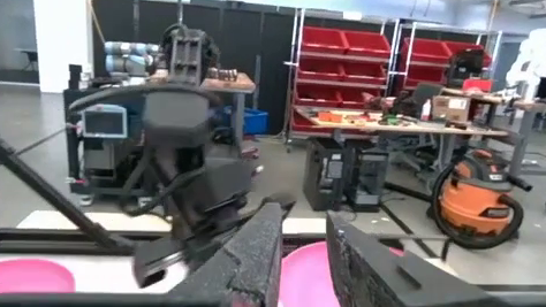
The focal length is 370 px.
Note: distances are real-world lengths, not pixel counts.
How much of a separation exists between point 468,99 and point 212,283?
3.793 metres

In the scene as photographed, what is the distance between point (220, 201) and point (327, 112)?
3071 millimetres

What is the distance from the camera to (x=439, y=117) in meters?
3.381

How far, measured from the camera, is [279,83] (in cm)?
423.1

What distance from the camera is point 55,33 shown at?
14.579 feet

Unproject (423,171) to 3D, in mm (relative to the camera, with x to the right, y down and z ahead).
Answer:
(1539, 189, 3865)

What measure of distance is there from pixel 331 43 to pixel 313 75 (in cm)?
38.4

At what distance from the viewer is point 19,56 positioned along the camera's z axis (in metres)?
4.472

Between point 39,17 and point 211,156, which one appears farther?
point 39,17

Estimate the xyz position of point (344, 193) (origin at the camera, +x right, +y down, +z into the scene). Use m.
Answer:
(0.587, 0.330, 3.079)

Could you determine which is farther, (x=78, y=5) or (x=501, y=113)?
(x=78, y=5)

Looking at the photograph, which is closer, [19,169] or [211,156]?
[211,156]

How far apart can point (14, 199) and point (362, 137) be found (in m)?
2.754

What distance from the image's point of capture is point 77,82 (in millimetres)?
2523

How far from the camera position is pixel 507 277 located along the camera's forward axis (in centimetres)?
224.6

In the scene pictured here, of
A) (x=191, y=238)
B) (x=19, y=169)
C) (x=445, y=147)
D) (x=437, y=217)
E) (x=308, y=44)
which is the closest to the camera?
(x=191, y=238)

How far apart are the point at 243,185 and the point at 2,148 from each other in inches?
18.59

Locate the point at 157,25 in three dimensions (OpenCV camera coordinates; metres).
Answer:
(-1.246, -1.374, 3.964)

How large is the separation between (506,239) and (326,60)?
2.384m

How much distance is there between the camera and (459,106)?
10.999 feet

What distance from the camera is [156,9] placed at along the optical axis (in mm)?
3936

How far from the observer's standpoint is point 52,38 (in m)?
4.449

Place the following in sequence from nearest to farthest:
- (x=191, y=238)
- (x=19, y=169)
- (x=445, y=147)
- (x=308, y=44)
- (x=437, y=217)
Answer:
(x=191, y=238), (x=19, y=169), (x=437, y=217), (x=445, y=147), (x=308, y=44)
